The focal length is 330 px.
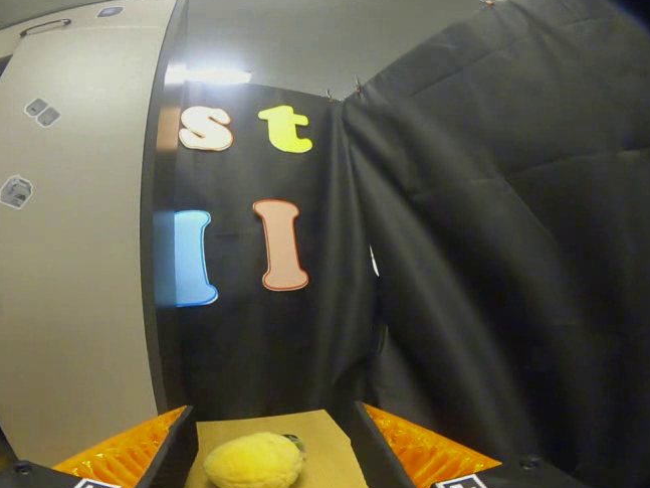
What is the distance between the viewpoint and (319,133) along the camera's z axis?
1.247m

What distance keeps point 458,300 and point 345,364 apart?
454mm

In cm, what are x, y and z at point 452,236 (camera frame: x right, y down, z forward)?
(35.6, -2.8, 83.9)

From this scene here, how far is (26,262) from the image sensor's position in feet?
0.870

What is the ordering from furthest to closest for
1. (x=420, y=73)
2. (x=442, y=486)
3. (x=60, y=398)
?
(x=420, y=73) > (x=60, y=398) > (x=442, y=486)

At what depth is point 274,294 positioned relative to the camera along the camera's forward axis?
0.939 m

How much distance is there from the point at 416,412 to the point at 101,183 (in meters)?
0.999

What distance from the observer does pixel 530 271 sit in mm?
622

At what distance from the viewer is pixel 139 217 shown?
344 mm

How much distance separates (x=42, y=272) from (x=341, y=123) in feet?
4.264

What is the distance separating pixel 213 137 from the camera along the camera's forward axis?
0.983 m

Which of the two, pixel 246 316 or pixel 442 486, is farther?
pixel 246 316

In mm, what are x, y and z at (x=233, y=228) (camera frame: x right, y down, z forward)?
(-268, -53, 916)

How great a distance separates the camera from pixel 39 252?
27.6 cm

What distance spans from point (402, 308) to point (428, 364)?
21.5 centimetres

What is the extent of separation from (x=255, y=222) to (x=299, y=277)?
0.778ft

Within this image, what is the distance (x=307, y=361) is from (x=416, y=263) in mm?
496

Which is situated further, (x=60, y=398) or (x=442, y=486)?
(x=60, y=398)

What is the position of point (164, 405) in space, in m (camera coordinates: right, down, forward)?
(-0.205, 0.241, 0.329)

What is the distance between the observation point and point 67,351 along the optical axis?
0.279m

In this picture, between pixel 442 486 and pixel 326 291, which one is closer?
pixel 442 486

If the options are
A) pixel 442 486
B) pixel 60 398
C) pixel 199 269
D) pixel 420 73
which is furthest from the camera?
pixel 420 73

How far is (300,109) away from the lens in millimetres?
1250
